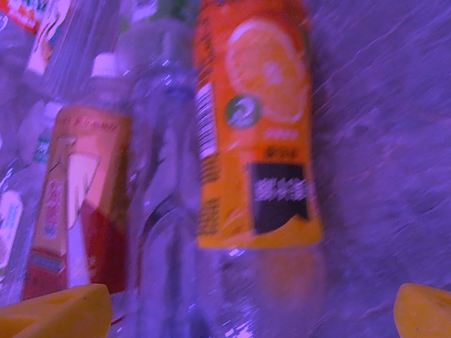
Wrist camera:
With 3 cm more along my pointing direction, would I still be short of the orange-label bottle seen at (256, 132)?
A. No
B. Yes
B.

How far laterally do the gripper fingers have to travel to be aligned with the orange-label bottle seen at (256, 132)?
Right 0.2 cm

